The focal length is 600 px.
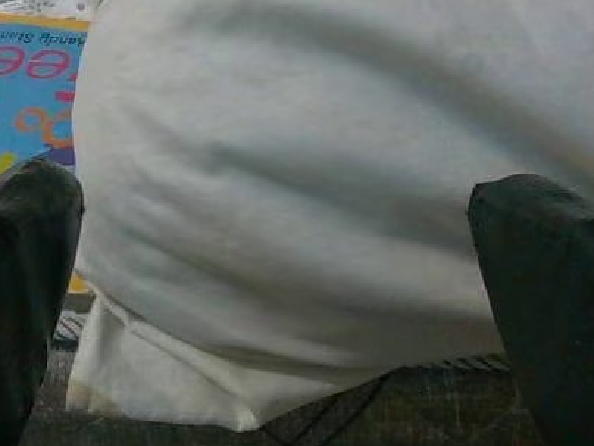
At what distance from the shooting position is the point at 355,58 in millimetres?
147

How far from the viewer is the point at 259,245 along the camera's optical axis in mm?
168

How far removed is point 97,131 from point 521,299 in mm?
141

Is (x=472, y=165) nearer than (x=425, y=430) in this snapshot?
Yes

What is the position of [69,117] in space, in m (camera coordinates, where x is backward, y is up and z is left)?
(-0.286, 0.053, 0.115)

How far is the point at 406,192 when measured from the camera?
151 mm

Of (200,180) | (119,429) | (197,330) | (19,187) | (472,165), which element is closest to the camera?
(19,187)

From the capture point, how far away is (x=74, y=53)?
32.0 centimetres

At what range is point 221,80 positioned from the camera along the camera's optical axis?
0.160m

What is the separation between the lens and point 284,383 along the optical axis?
0.198 metres

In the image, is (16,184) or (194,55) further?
(194,55)

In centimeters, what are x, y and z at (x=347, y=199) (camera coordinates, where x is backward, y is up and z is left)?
(-15.7, 0.6, -1.3)

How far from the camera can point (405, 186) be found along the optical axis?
0.493 feet

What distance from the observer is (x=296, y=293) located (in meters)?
0.174

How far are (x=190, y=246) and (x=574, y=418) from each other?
11.8 centimetres

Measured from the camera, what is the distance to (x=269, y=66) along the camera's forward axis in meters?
0.155

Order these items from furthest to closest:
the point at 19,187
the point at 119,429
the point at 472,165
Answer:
the point at 119,429
the point at 472,165
the point at 19,187

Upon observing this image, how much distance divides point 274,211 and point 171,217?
1.31 inches

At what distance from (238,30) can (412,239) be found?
2.86 inches

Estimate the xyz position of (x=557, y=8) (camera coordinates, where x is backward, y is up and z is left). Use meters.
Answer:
(-0.134, 0.047, -0.057)

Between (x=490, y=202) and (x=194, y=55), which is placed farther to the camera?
(x=194, y=55)

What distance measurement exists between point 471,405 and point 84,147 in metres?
0.165

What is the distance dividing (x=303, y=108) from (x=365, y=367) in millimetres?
89
